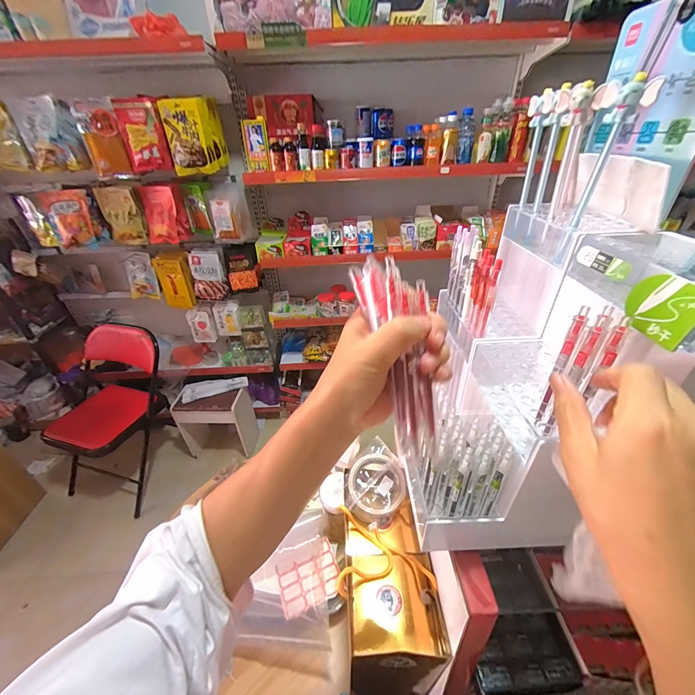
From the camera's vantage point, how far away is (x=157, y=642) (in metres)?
0.218

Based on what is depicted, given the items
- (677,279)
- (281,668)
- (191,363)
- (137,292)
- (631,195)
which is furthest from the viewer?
(191,363)

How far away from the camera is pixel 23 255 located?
139.5cm

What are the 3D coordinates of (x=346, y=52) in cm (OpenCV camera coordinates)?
(-0.5, -103.8, 111.0)

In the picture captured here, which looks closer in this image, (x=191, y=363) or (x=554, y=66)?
(x=554, y=66)

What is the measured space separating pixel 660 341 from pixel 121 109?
1.619m

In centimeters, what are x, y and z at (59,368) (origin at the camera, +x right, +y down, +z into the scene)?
(-152.9, 11.2, 167.3)

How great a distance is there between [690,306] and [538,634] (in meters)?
0.488

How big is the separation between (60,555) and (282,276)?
5.220 feet

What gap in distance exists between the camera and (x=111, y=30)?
111.9 centimetres

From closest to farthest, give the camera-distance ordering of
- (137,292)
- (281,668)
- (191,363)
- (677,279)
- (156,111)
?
(677,279)
(281,668)
(156,111)
(137,292)
(191,363)

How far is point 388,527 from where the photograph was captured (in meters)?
0.537

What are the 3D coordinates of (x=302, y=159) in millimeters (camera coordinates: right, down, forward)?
(-175, -736, 1234)

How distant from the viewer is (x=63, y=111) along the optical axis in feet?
3.876

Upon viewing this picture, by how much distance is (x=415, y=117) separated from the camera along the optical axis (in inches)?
62.21

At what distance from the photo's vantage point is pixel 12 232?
4.802 ft

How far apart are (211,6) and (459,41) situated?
0.848 m

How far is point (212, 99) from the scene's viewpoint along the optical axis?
1.240 metres

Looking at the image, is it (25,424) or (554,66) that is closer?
(554,66)

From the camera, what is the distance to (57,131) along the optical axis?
1208 mm

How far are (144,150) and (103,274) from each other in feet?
2.512

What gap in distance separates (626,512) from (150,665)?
0.307m
